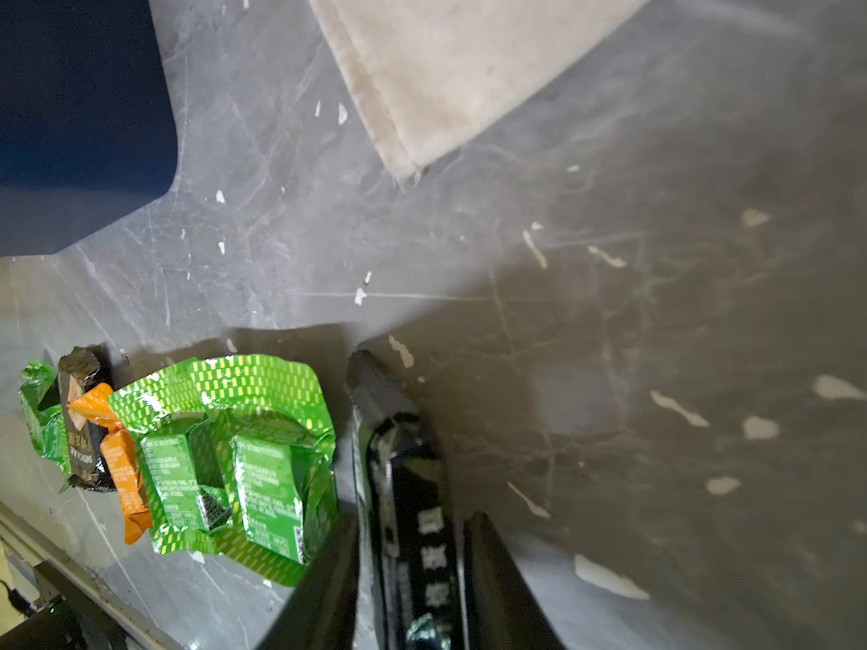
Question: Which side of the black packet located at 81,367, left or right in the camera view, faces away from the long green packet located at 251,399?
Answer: Left

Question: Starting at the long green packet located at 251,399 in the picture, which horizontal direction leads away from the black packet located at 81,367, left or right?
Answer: Right

